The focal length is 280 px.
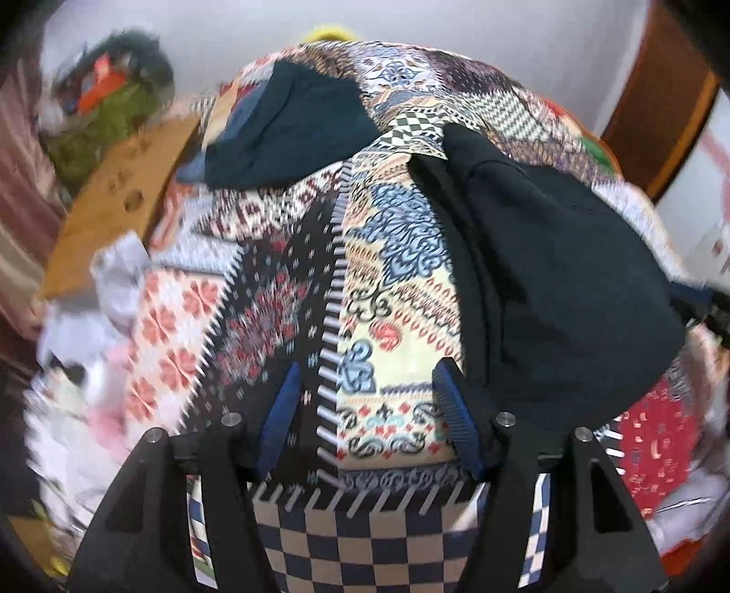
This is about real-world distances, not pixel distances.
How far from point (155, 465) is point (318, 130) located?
432mm

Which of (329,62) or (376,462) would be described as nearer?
(376,462)

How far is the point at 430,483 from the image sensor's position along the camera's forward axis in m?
0.09

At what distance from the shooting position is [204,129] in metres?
0.54

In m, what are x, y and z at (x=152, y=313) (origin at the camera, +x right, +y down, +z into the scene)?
(-0.214, 0.017, 0.225)

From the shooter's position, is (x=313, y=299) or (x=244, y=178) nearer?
(x=313, y=299)

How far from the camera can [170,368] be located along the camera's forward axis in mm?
203

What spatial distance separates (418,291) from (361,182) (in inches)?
5.49

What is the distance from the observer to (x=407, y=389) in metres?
0.12

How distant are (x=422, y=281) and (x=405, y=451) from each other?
8.5 centimetres

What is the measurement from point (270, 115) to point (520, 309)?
0.44 meters

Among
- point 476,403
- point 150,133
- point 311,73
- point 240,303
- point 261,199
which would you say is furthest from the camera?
point 150,133

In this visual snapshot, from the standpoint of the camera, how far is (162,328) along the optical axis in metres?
0.22

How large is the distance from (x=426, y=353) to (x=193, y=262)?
26.1 cm

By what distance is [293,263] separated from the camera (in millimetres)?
222

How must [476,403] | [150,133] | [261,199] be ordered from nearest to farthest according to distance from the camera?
[476,403] → [261,199] → [150,133]

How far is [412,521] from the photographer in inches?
3.38

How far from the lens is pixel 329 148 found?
0.34 metres

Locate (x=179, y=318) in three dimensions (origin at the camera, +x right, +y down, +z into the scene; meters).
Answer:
(-0.181, 0.022, 0.232)

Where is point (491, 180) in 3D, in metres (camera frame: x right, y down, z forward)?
(0.078, -0.072, 0.151)

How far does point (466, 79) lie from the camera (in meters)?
0.51

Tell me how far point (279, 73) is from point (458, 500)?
0.61 metres

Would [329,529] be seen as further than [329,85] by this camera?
No
